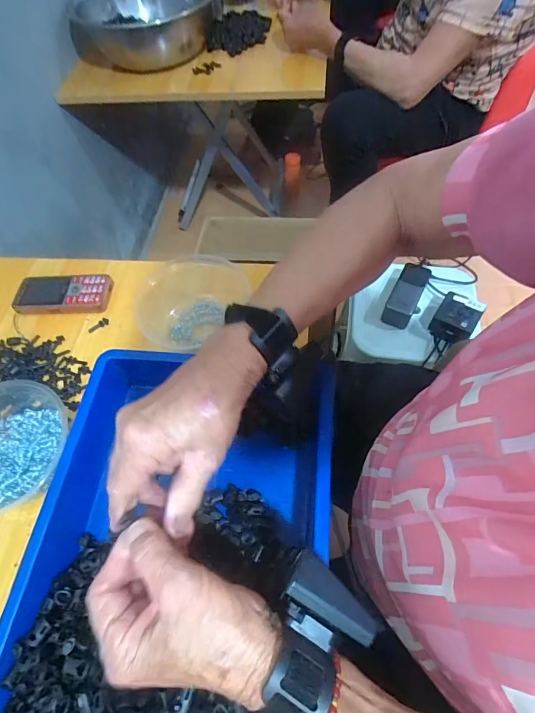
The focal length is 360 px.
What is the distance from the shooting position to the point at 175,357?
0.381 metres

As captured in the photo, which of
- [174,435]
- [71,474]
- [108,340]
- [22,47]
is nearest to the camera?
[174,435]

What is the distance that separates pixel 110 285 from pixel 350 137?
580mm

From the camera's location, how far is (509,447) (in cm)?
20.9

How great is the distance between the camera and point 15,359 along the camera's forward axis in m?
0.462

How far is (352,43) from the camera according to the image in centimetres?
75.5

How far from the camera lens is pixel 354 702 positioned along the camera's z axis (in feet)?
0.665

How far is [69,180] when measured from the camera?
92.5 cm

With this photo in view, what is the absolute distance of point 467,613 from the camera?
0.710 ft

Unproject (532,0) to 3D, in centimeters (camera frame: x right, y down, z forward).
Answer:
(46.7, -62.6, 67.3)

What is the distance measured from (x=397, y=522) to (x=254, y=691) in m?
0.170

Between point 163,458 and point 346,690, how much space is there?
0.582 feet

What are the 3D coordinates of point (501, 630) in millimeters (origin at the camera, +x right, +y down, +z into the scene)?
(127, 149, 191)

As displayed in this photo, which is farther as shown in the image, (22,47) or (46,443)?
(22,47)

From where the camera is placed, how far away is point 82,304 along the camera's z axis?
1.597 feet

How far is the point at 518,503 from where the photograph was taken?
0.688 ft

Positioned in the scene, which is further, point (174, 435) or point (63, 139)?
point (63, 139)

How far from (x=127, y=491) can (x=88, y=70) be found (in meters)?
1.081

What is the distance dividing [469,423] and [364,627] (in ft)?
0.496

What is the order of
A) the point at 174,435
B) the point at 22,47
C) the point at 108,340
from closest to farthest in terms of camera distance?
the point at 174,435, the point at 108,340, the point at 22,47

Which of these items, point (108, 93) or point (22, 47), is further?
point (108, 93)

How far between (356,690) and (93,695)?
180mm

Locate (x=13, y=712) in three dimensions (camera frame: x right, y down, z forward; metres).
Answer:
(-0.186, 0.262, 0.253)
